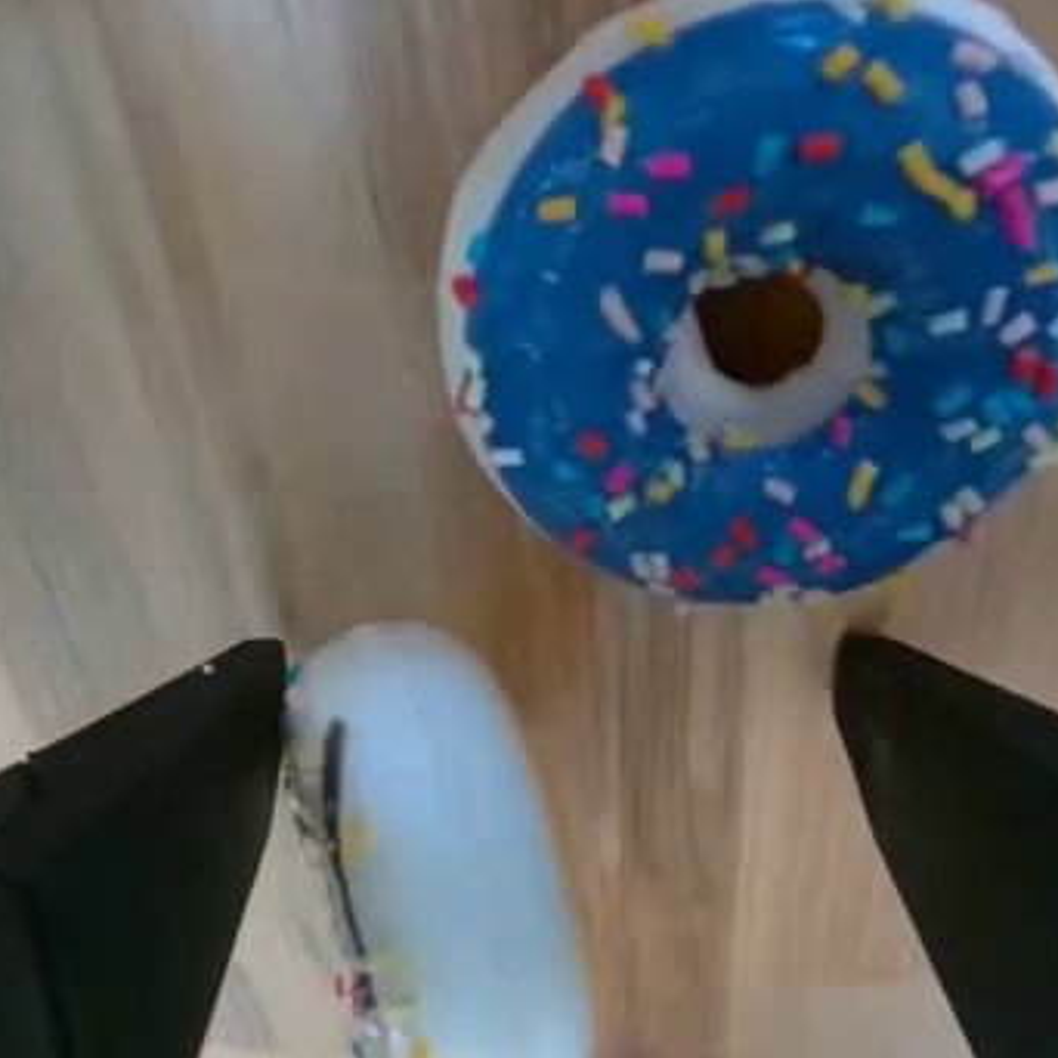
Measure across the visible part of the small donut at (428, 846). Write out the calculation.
Physical span ≈ 2.6 cm
Opposite edges: (304, 867), (549, 832)
Span in pixels = √((549 − 304)² + (867 − 832)²) = 247 px
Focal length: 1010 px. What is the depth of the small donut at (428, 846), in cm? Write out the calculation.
Distance from the camera = focal length × physical span ÷ span in pixels = 1010 × 2.6 ÷ 247 = 10.6 cm
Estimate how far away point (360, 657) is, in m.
0.102
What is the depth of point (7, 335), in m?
0.094
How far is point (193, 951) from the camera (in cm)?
8.1
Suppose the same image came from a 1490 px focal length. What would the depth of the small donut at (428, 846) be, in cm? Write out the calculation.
Distance from the camera = focal length × physical span ÷ span in pixels = 1490 × 2.6 ÷ 247 = 15.7 cm
